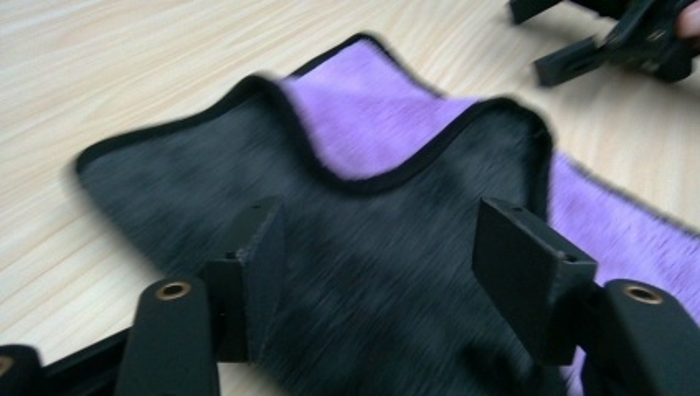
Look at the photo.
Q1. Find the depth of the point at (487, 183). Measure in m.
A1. Approximately 0.19 m.

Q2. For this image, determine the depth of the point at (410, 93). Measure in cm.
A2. The point at (410, 93) sits about 23 cm away.

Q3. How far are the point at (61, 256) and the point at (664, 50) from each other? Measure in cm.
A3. Just about 34 cm.

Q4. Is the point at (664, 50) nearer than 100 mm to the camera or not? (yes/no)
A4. no

